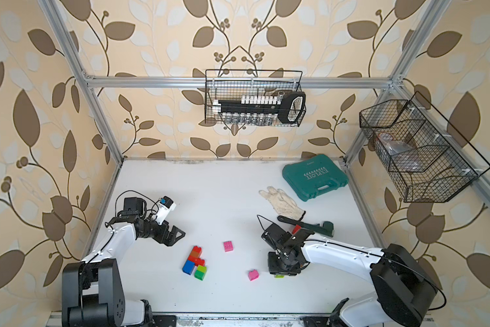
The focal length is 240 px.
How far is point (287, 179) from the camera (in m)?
1.116
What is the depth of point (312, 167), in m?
1.131
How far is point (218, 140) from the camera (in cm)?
117.6
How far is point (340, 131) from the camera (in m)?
1.121
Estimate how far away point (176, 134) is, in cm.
114.9
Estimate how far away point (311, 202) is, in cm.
106.1
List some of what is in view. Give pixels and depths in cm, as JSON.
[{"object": "dark blue lego brick", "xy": [188, 267], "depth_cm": 87.9}, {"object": "dark green lego brick", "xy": [199, 274], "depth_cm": 84.5}, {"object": "black pipe wrench", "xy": [327, 227], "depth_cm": 97.4}, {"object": "white work glove", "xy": [283, 204], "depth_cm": 104.5}, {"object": "green plastic tool case", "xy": [309, 176], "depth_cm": 109.0}]
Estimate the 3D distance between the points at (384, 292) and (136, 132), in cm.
108.5
